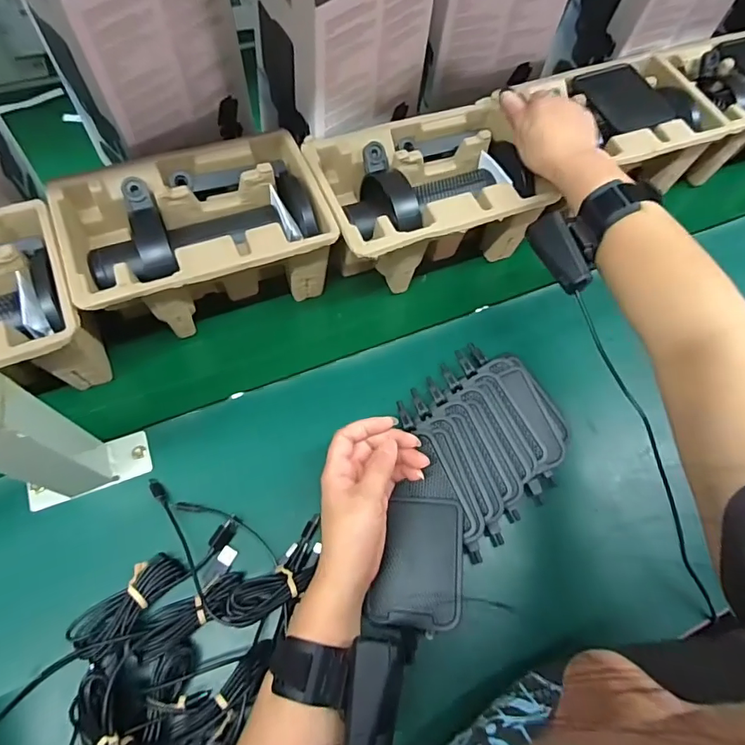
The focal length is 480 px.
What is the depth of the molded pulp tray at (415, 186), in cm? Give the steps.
Edges: (340, 263), (557, 192)
Real size ≈ 24.4 cm
Size in pixels = √((557 − 340)² + (263 − 192)²) = 228 px
Distance = focal length × real size / size in pixels = 480 × 24.4 / 228 = 51.4 cm
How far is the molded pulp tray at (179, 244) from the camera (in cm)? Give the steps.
Edges: (66, 275), (330, 208)
Real size ≈ 26.7 cm
Size in pixels = √((330 − 66)² + (275 − 208)²) = 272 px
Distance = focal length × real size / size in pixels = 480 × 26.7 / 272 = 47.1 cm
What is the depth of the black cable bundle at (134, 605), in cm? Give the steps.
Edges: (75, 651), (178, 558)
Real size ≈ 10.8 cm
Size in pixels = √((178 − 75)² + (651 − 558)²) = 139 px
Distance = focal length × real size / size in pixels = 480 × 10.8 / 139 = 37.3 cm
